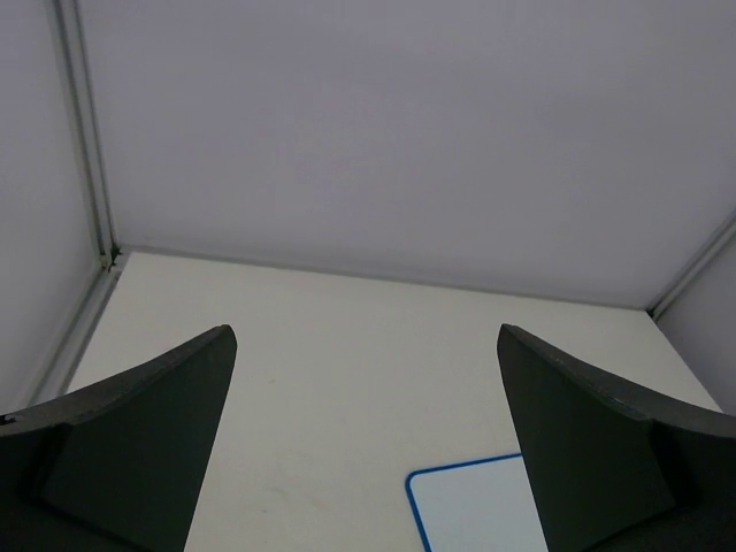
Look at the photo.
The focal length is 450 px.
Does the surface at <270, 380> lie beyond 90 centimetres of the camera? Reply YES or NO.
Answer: NO
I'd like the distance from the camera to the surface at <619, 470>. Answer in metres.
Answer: Depth: 0.078 metres.
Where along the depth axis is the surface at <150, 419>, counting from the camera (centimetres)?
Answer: About 9.3 centimetres.
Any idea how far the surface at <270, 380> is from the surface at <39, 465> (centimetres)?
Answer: Estimated: 61.1 centimetres.
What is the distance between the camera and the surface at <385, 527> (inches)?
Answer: It's roughly 21.2 inches from the lens.
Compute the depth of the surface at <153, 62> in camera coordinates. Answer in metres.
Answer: Looks like 0.617 metres.
